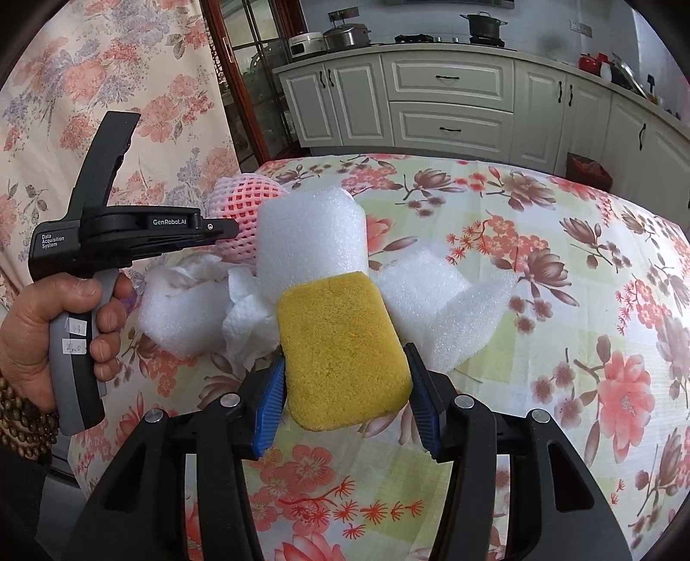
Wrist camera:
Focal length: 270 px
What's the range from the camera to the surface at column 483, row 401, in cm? approx. 13.7 centimetres
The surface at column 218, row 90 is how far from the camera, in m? approx. 0.474 metres
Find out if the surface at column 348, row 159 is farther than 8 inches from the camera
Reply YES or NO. YES
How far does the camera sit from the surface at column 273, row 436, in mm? approx. 78 millimetres
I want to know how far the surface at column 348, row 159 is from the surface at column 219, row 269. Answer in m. approx. 0.262 metres
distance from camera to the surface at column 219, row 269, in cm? approx. 21.5 centimetres
